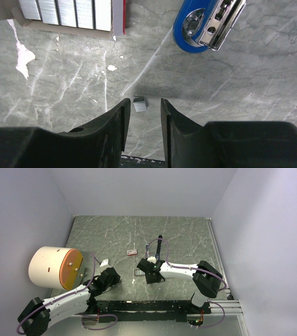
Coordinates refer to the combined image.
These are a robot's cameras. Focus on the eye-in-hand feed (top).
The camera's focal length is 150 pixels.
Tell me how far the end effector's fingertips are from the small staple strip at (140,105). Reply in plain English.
1.4 centimeters away.
